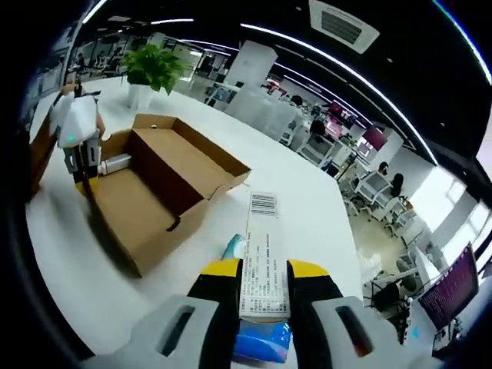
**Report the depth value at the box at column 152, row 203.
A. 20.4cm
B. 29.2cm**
B

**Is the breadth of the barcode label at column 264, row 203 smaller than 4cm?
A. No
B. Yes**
B

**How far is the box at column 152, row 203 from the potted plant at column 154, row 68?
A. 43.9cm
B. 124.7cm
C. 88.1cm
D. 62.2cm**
D

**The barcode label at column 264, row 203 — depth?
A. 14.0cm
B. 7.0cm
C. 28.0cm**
A

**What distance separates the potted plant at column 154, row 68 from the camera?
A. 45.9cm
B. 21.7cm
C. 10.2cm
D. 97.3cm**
A

